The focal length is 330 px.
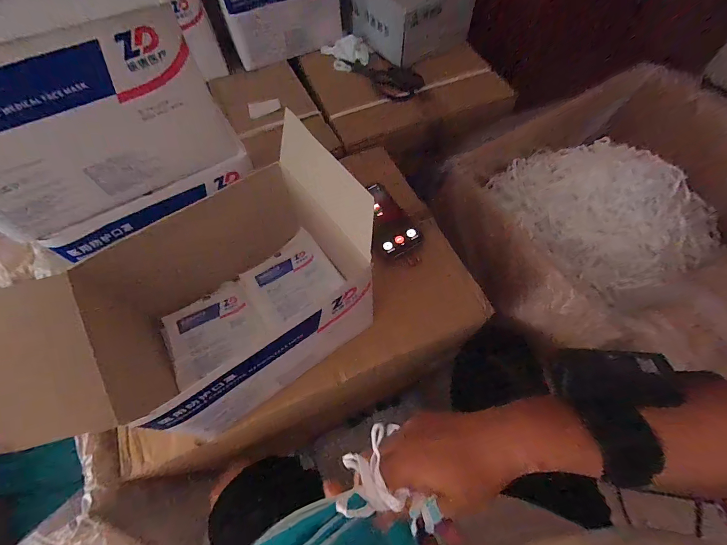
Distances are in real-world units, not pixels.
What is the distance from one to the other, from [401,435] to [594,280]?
1.916 feet

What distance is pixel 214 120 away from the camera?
0.376 meters

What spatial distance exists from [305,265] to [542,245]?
0.491 metres

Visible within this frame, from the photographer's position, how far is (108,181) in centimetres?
36.4

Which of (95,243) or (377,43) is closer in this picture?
(95,243)

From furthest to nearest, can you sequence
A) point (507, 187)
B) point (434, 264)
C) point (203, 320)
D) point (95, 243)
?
point (507, 187), point (434, 264), point (203, 320), point (95, 243)

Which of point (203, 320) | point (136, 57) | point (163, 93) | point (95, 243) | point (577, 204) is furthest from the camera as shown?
point (577, 204)

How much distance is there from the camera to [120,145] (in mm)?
342

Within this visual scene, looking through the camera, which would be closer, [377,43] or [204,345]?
[204,345]

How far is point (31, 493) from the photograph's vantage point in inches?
29.36

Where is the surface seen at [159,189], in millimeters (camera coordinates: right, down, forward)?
(-253, -103, 410)

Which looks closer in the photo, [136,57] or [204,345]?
[136,57]

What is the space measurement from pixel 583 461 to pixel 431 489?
106 millimetres

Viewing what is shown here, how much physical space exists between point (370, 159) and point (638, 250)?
542 mm

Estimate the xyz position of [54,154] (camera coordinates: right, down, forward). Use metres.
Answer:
(-0.290, -0.110, 0.311)

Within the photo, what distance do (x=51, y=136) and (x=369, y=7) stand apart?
739 mm

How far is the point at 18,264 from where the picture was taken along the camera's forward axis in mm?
547

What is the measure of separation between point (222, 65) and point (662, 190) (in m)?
0.974

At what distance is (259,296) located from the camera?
49.8 centimetres

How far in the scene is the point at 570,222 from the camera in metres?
0.644

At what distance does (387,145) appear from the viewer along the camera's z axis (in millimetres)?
690

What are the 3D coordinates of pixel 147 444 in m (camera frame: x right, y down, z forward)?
(-0.277, 0.221, 0.425)

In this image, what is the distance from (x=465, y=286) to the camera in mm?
514
